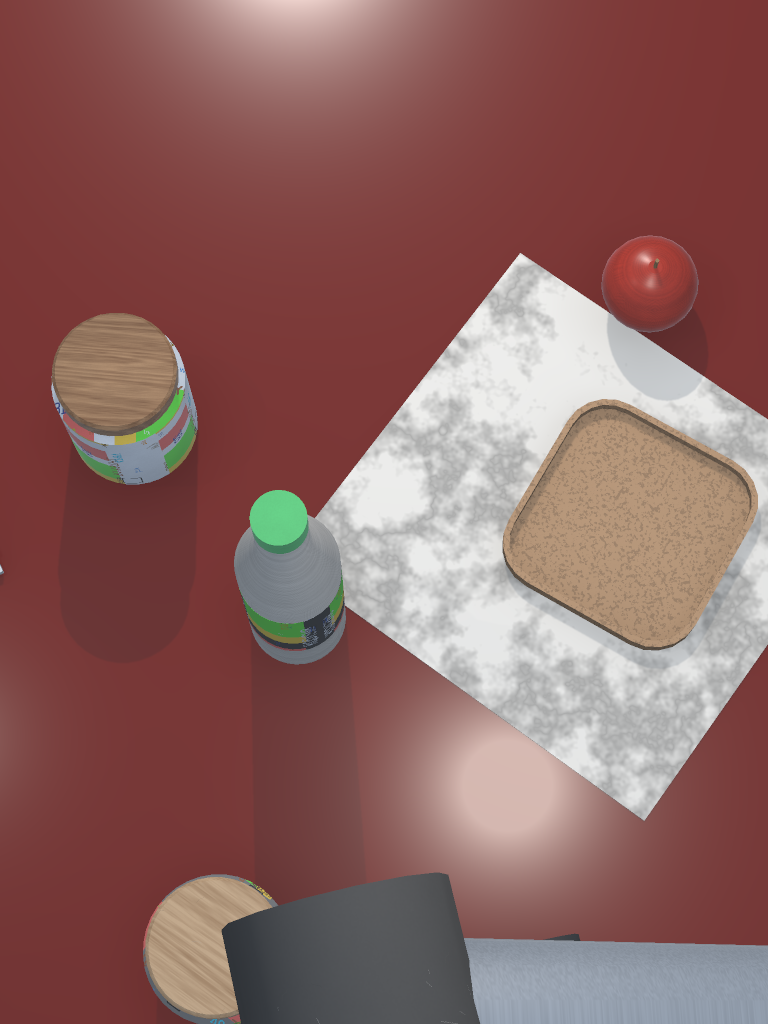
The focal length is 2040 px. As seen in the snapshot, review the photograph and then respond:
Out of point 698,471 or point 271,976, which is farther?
point 698,471

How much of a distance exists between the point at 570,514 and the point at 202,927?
35.6 cm

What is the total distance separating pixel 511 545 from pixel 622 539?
0.231ft

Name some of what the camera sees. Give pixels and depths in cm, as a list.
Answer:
- bottle (290, 580): 111.2 cm
- tray (630, 524): 129.3 cm

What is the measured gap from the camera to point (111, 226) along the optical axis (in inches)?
53.33

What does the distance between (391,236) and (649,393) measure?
0.200 m

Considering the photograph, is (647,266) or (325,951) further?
(647,266)

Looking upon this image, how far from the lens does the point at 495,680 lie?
126.9cm

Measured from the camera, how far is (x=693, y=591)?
1281mm

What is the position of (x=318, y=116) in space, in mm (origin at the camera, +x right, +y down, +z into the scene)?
(-44, -266, 1376)

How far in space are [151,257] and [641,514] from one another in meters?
0.363

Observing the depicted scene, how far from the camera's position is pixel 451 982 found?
0.586 meters

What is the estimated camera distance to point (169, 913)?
1.135 m

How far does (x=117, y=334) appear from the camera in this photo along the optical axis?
121.8cm

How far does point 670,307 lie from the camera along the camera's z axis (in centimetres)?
128.7

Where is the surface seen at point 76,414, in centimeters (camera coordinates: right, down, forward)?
(-18.1, -5.8, 120.4)

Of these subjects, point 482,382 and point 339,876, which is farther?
point 482,382

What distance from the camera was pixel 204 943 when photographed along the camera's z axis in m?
1.130
